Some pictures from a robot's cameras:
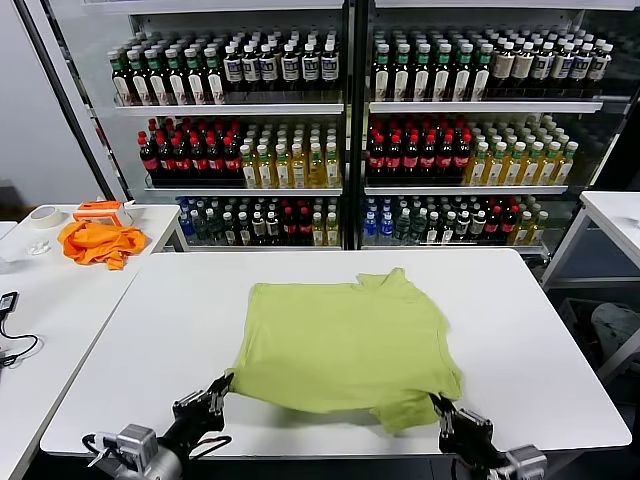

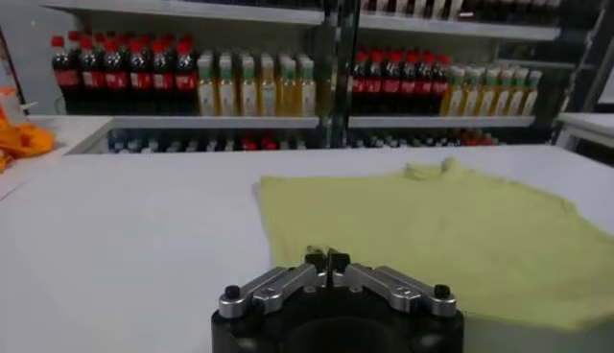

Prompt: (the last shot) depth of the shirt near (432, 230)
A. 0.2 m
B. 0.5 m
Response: B

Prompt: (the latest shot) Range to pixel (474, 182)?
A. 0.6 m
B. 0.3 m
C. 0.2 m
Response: A

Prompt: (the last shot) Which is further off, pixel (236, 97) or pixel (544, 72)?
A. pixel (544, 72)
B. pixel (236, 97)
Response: A

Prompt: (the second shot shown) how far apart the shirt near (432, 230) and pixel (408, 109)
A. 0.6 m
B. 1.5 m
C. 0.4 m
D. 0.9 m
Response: D

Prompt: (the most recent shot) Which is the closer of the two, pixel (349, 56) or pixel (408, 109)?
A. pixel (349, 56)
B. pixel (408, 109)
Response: A

